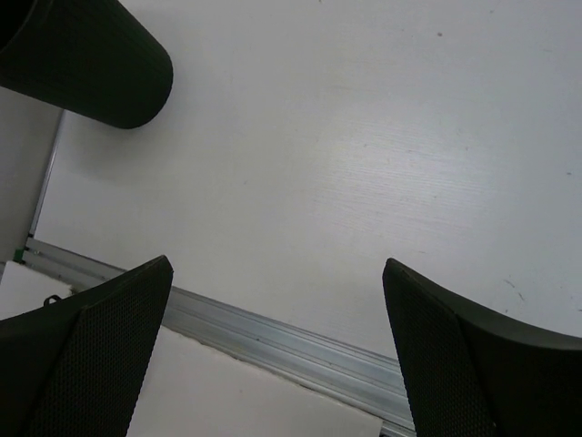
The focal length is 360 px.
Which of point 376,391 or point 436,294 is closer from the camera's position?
point 436,294

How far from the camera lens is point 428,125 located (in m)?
0.52

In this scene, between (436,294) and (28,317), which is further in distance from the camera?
(436,294)

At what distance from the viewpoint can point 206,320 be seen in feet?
1.97

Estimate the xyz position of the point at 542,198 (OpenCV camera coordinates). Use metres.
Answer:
(0.330, -0.033, 0.463)

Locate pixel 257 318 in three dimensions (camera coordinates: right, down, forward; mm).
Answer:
(-54, 151, 571)

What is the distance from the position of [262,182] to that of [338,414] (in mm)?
372

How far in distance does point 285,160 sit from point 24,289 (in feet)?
2.01

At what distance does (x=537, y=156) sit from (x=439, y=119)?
0.14 meters

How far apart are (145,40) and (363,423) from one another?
69.0 centimetres

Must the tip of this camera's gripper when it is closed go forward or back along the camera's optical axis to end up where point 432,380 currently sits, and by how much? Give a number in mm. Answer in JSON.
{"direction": "back", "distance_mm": 52}

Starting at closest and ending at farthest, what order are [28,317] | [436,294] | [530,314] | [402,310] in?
[28,317] < [436,294] < [402,310] < [530,314]

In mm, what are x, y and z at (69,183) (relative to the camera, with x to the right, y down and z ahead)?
(-458, -84, 729)

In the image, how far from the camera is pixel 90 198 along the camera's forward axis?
2.319 feet

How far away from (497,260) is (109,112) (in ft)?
2.11

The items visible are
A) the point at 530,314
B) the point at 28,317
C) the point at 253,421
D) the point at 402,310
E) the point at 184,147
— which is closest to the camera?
the point at 28,317

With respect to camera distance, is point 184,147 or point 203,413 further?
point 184,147

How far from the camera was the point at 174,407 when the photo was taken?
1.956 feet

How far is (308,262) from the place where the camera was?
55.3 cm

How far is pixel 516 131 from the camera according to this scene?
47.9 centimetres

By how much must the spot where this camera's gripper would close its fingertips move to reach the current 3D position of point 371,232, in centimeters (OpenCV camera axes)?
(12.5, -0.4, 37.8)

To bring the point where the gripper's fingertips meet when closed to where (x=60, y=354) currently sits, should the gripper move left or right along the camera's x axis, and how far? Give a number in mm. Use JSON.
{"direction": "left", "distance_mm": 45}

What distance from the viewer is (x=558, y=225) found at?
45.5 centimetres

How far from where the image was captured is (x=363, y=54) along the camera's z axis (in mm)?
556

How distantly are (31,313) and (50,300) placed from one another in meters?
0.75

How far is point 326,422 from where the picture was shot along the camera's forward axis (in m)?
0.52

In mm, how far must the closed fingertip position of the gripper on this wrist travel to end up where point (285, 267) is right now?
417
